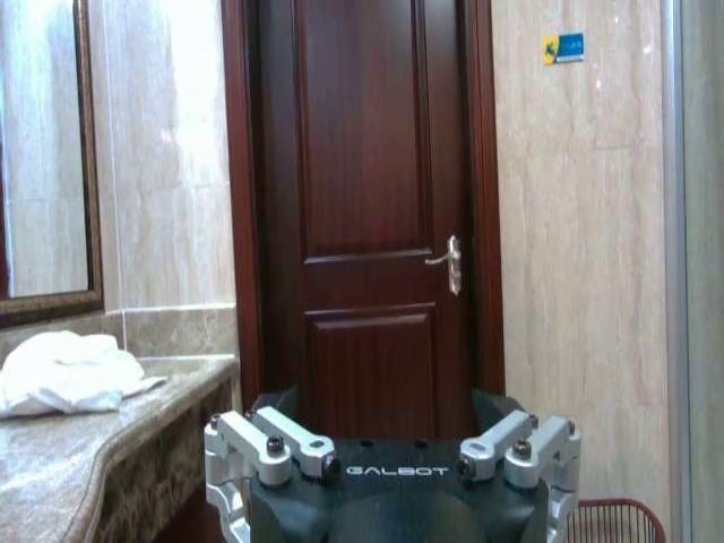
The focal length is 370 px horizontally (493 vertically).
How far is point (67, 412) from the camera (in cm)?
70.1
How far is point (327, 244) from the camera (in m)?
1.219
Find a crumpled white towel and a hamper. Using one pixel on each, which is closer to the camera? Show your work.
Crumpled white towel: at (63, 375), depth ≈ 70.6 cm
Hamper: at (615, 522), depth ≈ 106.4 cm
Depths: 70.6 < 106.4
Answer: crumpled white towel
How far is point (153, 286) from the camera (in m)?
1.128
